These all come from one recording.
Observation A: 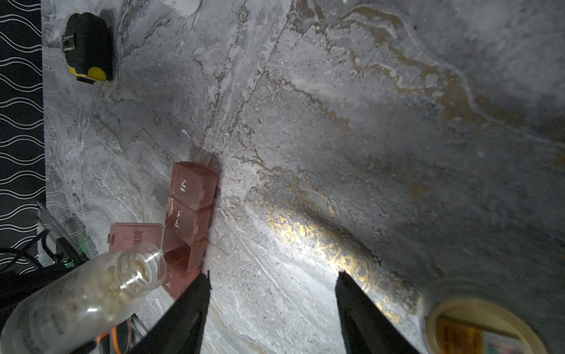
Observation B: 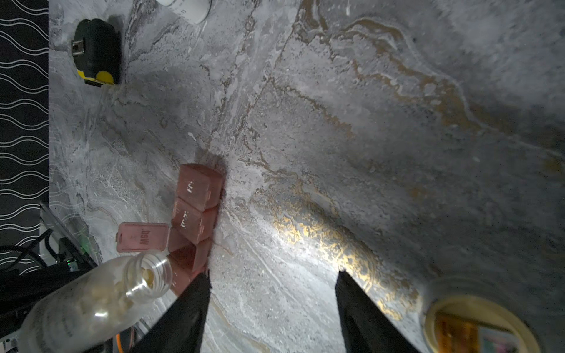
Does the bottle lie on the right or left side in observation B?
left
